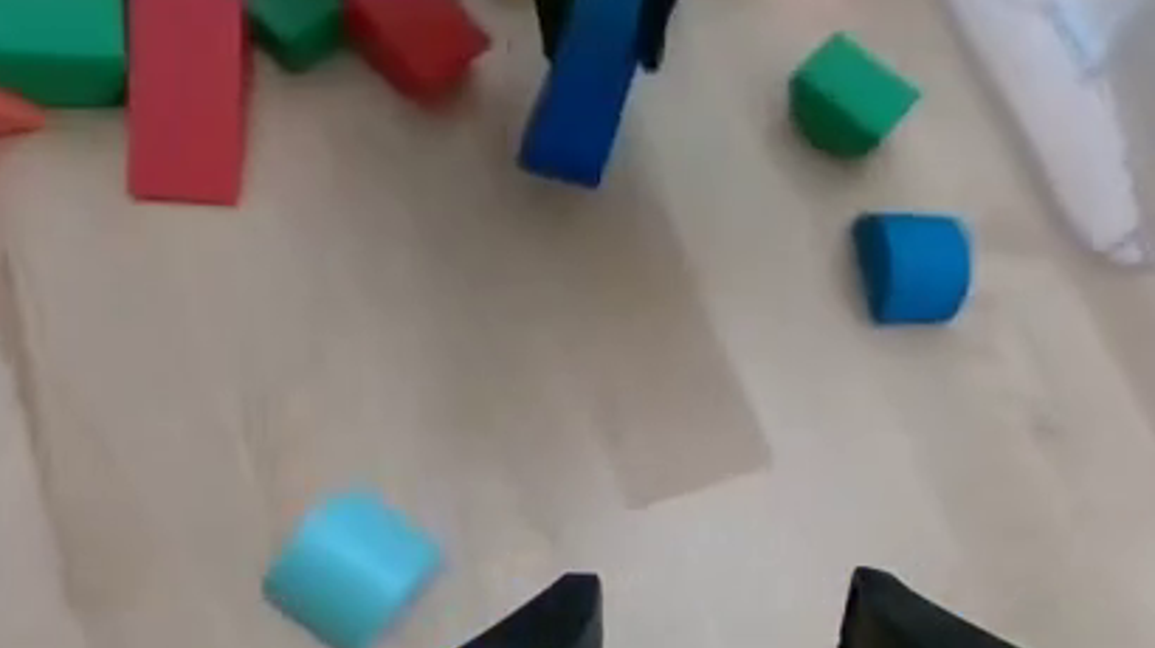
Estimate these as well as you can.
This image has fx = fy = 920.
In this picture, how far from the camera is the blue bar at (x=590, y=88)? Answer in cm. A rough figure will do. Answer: ~26 cm
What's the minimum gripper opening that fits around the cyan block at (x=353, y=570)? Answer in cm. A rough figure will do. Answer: ~3 cm
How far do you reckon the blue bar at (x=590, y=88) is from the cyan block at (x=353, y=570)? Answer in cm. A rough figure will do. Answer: ~15 cm
